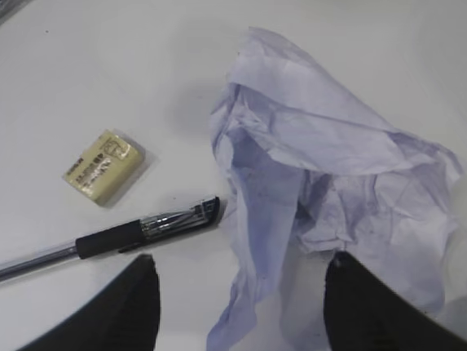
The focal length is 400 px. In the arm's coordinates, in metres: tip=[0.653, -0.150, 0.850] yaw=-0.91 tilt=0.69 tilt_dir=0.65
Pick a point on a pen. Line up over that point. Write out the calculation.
Pen: at (126, 237)
Going straight down, the gripper lands at: (236, 273)
Gap right in the image ≈ -0.051 m
Gap up in the image ≈ 0.016 m
Image right, in the arm's axes = (cos(yaw), sin(yaw)) = (cos(-0.91), sin(-0.91)) = (0.614, -0.790)
Image up, in the arm's axes = (-sin(yaw), cos(yaw)) = (0.790, 0.614)
Move = gap right × image right + gap up × image up = -0.051 × (0.614, -0.790) + 0.016 × (0.790, 0.614) = (-0.019, 0.050) m
Target = tip + move = (0.653, -0.150) + (-0.019, 0.050) = (0.634, -0.100) m
Length of the move = √((-0.019)² + 0.050²) = 0.053 m
Lined up before the move (within 0.02 m)? 0.053 ≥ 0.02, so no
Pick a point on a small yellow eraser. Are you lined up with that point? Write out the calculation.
Small yellow eraser: at (103, 167)
Going straight down, the gripper lands at: (236, 273)
Gap right in the image ≈ -0.063 m
Gap up in the image ≈ 0.050 m
Image right, in the arm's axes = (cos(yaw), sin(yaw)) = (cos(-0.91), sin(-0.91)) = (0.614, -0.790)
Image up, in the arm's axes = (-sin(yaw), cos(yaw)) = (0.790, 0.614)
Move = gap right × image right + gap up × image up = -0.063 × (0.614, -0.790) + 0.050 × (0.790, 0.614) = (0.001, 0.080) m
Target = tip + move = (0.653, -0.150) + (0.001, 0.080) = (0.654, -0.070) m
Length of the move = √(0.001² + 0.080²) = 0.080 m
Lined up (within 0.02 m)? 0.080 ≥ 0.02, so no
